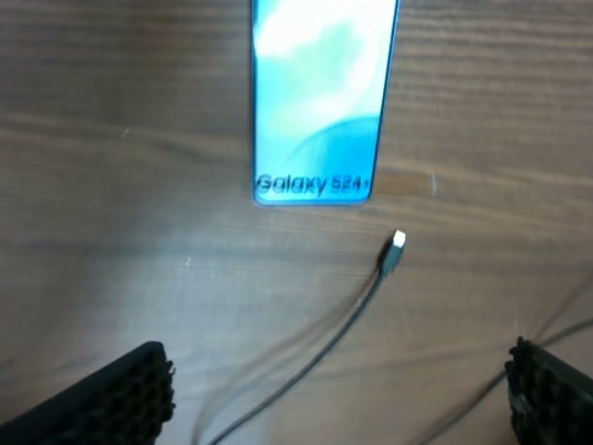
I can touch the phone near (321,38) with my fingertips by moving 0.4 centimeters to the left, 6.6 centimeters up and 15.9 centimeters forward.
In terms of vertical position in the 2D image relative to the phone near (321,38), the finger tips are further down.
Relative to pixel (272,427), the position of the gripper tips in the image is higher.
